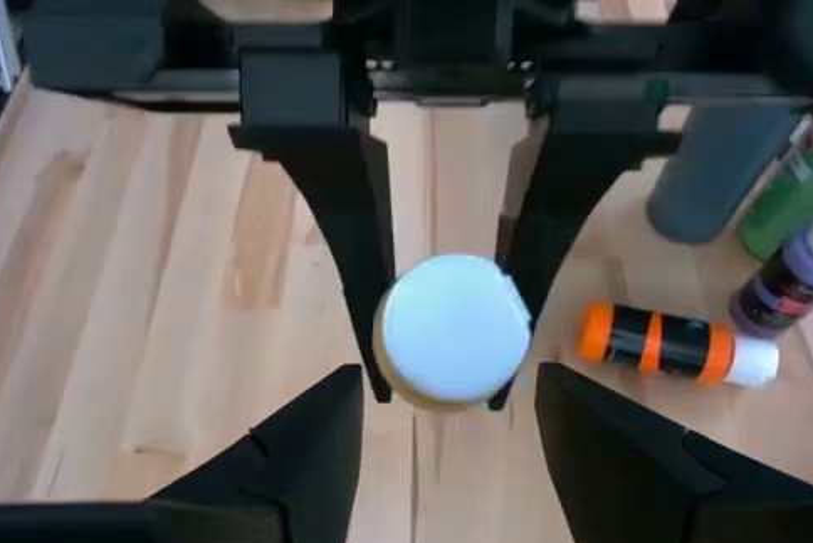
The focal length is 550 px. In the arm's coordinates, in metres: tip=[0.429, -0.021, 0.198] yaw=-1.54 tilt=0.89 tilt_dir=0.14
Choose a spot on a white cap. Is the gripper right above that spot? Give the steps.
White cap: pixel (456, 328)
Spot straight below the gripper: (462, 391)
Error right in the image ≈ -0.001 m
Error up in the image ≈ 0.005 m
Image right, in the arm's axes = (cos(yaw), sin(yaw)) = (cos(-1.54), sin(-1.54)) = (0.031, -1.000)
Image up, in the arm's axes = (-sin(yaw), cos(yaw)) = (1.000, 0.031)
Move = error right × image right + error up × image up = -0.001 × (0.031, -1.000) + 0.005 × (1.000, 0.031) = (0.005, 0.001) m
Goal = tip + move = (0.429, -0.021) + (0.005, 0.001) = (0.434, -0.020) m
Distance to move = √(0.005² + 0.001²) = 0.005 m
Lined up (within 0.02 m)? 0.005 < 0.02, so yes
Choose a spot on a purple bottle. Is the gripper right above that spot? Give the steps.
Purple bottle: pixel (807, 269)
Spot straight below the gripper: (462, 391)
Error right in the image ≈ 0.161 m
Error up in the image ≈ 0.103 m
Image right, in the arm's axes = (cos(yaw), sin(yaw)) = (cos(-1.54), sin(-1.54)) = (0.031, -1.000)
Image up, in the arm's axes = (-sin(yaw), cos(yaw)) = (1.000, 0.031)
Move = error right × image right + error up × image up = 0.161 × (0.031, -1.000) + 0.103 × (1.000, 0.031) = (0.108, -0.158) m
Goal = tip + move = (0.429, -0.021) + (0.108, -0.158) = (0.537, -0.179) m
Distance to move = √(0.108² + (-0.158)²) = 0.191 m
Lined up (within 0.02 m)? 0.191 ≥ 0.02, so no
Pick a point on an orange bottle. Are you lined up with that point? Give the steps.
Orange bottle: pixel (666, 340)
Spot straight below the gripper: (462, 391)
Error right in the image ≈ 0.102 m
Error up in the image ≈ 0.086 m
Image right, in the arm's axes = (cos(yaw), sin(yaw)) = (cos(-1.54), sin(-1.54)) = (0.031, -1.000)
Image up, in the arm's axes = (-sin(yaw), cos(yaw)) = (1.000, 0.031)
Move = error right × image right + error up × image up = 0.102 × (0.031, -1.000) + 0.086 × (1.000, 0.031) = (0.089, -0.099) m
Goal = tip + move = (0.429, -0.021) + (0.089, -0.099) = (0.518, -0.120) m
Distance to move = √(0.089² + (-0.099)²) = 0.133 m
Lined up (within 0.02 m)? 0.133 ≥ 0.02, so no
